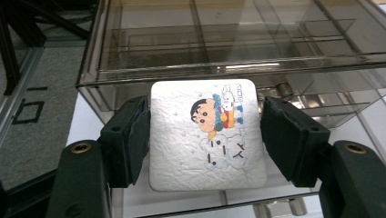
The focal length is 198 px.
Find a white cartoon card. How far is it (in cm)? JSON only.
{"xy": [207, 136], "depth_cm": 9.4}
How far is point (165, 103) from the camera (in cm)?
9.7
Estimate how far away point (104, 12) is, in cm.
15.1
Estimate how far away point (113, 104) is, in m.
0.133
